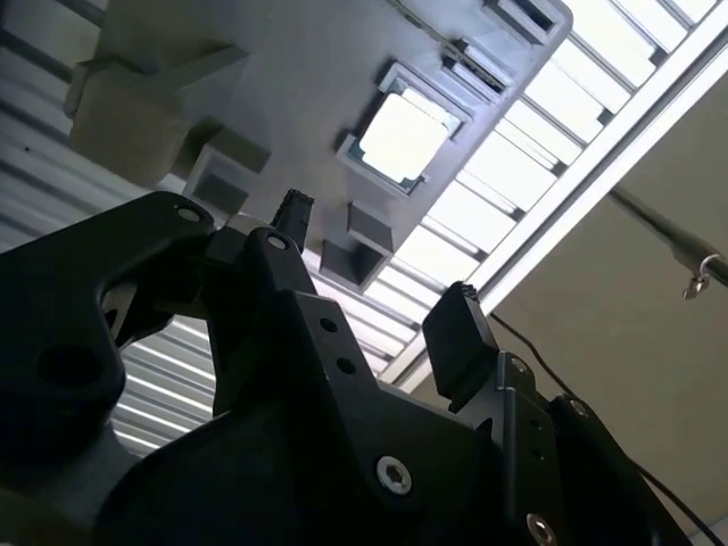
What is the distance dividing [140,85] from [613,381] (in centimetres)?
176.3

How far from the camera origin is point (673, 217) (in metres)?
1.232

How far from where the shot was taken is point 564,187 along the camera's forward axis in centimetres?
30.5

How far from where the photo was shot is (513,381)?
11.0 cm

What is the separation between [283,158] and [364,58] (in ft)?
0.253

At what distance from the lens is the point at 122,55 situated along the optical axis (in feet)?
0.829

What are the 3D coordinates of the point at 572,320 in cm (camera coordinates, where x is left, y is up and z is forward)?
(-66.0, -15.2, 141.1)

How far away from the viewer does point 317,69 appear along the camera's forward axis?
25.8cm

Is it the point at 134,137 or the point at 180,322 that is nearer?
the point at 134,137

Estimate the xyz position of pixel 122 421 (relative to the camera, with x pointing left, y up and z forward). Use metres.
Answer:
(0.228, -0.142, 0.423)

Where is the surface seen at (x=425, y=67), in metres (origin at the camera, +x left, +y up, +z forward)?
(-0.036, 0.117, 0.257)

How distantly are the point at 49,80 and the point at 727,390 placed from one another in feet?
6.805

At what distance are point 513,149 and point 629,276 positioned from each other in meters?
1.251

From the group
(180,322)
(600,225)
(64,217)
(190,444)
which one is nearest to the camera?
(190,444)

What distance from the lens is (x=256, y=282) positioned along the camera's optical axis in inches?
3.70

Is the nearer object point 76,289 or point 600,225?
point 76,289

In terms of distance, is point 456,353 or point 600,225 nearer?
point 456,353

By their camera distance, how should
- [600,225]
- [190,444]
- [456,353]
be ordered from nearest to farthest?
[190,444] < [456,353] < [600,225]

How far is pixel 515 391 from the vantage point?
0.327ft

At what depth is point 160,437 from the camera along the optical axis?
1.427 feet

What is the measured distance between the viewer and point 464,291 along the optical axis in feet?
0.484

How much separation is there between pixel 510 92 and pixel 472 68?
25 mm

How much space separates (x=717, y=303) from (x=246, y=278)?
171.1 cm
